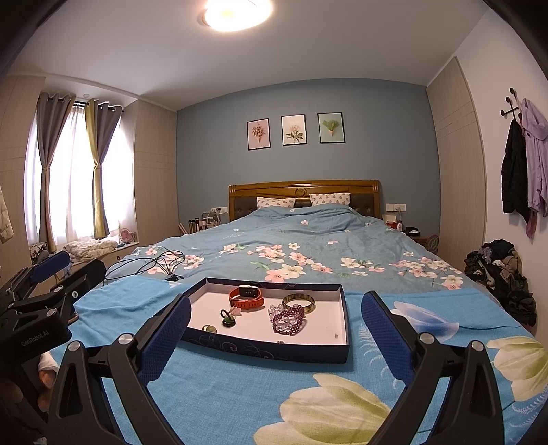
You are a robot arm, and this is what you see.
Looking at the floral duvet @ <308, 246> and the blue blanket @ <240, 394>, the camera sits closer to the blue blanket.
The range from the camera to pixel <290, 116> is 2.3 m.
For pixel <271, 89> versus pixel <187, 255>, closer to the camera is pixel <187, 255>.
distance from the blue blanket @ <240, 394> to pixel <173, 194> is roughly 3.1 m
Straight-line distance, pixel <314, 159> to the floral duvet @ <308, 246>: 1.6 m.
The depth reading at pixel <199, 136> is 2.6 m.
